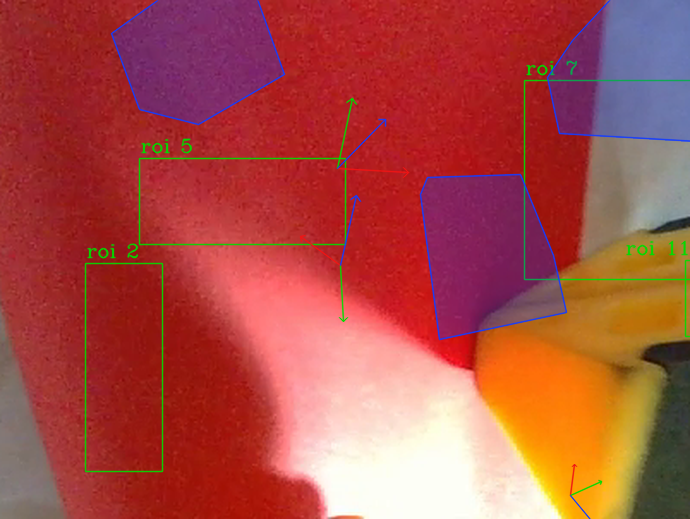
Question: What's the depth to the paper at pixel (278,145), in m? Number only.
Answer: 0.086

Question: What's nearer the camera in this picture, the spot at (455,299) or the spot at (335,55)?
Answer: spot at (335,55)

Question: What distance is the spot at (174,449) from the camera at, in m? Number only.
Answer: 0.094

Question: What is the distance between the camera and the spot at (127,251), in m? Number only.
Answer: 0.082

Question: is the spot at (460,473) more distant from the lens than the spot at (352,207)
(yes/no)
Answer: yes

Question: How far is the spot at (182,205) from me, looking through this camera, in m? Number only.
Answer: 0.083

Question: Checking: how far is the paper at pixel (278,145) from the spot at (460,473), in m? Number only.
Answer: 0.074

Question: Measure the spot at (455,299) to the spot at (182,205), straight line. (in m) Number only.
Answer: 0.048

